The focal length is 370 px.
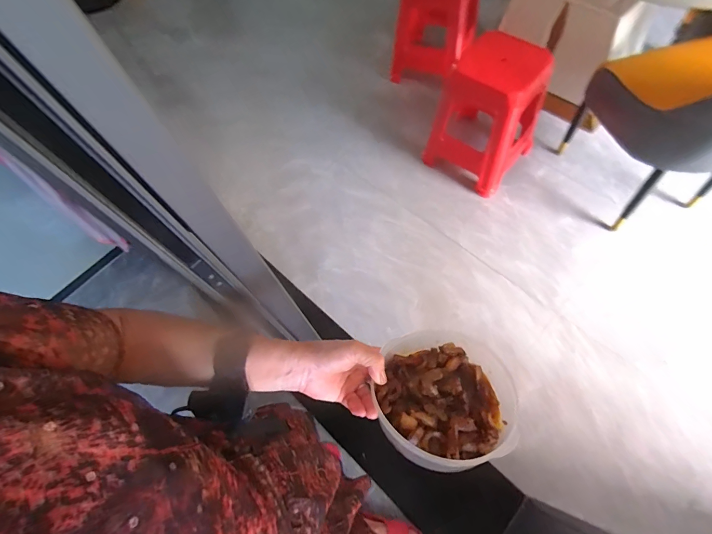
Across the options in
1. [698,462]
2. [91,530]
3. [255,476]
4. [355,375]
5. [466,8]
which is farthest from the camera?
[466,8]

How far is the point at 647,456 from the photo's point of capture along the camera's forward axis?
1.264 metres

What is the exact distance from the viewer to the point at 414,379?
0.450m

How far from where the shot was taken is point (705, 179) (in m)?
1.510

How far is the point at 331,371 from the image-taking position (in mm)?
424

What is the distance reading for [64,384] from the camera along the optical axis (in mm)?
239

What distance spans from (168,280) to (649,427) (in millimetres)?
2017

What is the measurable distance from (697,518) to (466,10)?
2.171 m

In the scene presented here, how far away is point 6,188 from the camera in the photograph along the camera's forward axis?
114.6cm

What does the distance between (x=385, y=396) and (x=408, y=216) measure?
4.264 feet

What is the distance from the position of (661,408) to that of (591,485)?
39.4cm

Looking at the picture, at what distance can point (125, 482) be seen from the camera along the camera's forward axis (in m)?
0.234

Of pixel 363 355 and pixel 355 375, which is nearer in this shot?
pixel 363 355

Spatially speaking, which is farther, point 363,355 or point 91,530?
point 363,355

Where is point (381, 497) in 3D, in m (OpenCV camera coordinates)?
(0.085, 0.767, 1.222)

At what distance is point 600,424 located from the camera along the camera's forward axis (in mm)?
1234

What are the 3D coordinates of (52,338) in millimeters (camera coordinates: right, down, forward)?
(-211, 50, 256)

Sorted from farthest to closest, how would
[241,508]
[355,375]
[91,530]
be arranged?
[355,375] → [241,508] → [91,530]

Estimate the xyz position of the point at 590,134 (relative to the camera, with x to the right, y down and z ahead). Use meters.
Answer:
(1.077, -0.610, 1.691)

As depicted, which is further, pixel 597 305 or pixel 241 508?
pixel 597 305

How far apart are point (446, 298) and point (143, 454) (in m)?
1.354

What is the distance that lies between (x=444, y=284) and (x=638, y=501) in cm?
94.7

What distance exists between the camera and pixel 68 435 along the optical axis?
21.8 centimetres
